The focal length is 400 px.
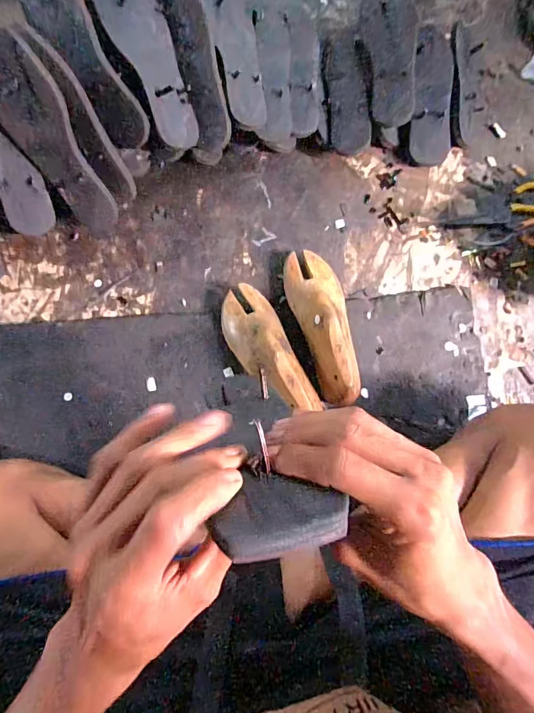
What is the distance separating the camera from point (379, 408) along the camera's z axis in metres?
0.566

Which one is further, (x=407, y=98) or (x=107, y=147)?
(x=407, y=98)

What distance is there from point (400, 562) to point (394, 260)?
1.646 ft

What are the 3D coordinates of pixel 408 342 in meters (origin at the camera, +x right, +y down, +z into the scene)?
(0.205, -0.021, 0.584)

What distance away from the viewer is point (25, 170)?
0.552m

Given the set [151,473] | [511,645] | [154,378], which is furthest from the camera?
[154,378]

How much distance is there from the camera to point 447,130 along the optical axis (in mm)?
642

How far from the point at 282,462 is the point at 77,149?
0.531 metres

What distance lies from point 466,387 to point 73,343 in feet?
1.887

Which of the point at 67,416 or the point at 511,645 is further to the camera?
the point at 67,416

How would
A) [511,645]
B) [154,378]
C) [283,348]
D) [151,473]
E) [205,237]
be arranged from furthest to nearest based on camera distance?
[205,237] → [154,378] → [283,348] → [511,645] → [151,473]

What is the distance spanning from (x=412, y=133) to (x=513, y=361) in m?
0.391

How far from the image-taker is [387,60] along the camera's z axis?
0.634 m

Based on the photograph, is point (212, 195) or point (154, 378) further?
point (212, 195)

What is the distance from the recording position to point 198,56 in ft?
1.851

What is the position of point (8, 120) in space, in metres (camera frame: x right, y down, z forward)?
(-0.328, -0.300, 0.514)

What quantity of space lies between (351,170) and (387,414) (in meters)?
0.402

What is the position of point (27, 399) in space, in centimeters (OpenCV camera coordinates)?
(-34.6, 6.2, 58.3)

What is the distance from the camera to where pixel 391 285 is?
24.30 inches

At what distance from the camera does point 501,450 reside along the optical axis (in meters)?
0.427

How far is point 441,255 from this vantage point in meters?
0.631

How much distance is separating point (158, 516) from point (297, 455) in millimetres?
82

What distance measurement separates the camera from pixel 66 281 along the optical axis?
63.1 centimetres
